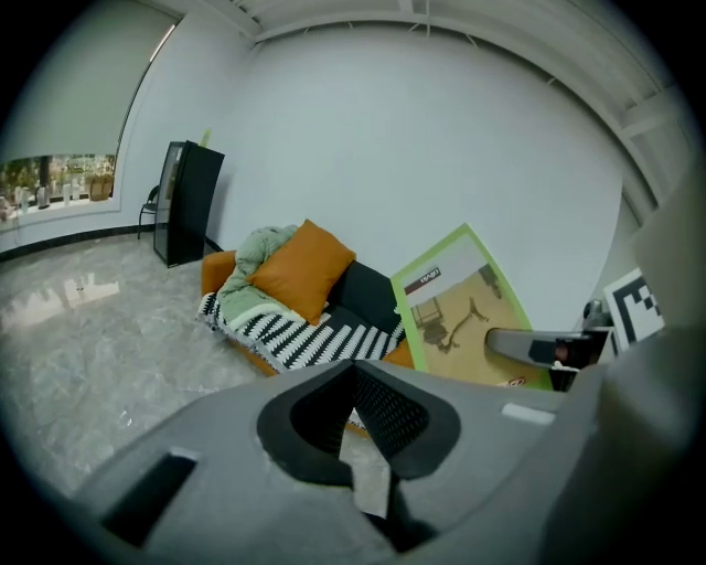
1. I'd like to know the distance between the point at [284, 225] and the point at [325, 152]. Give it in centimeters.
Around 61.5 cm.
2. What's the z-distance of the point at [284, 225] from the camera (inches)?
I'd estimate 47.0 in.
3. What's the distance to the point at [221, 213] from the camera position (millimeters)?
The camera is 1407 mm from the point at [221, 213].
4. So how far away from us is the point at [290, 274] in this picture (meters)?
I'd say 0.738 m.
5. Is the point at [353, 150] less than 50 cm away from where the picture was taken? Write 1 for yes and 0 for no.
0
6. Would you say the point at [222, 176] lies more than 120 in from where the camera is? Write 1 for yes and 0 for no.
0
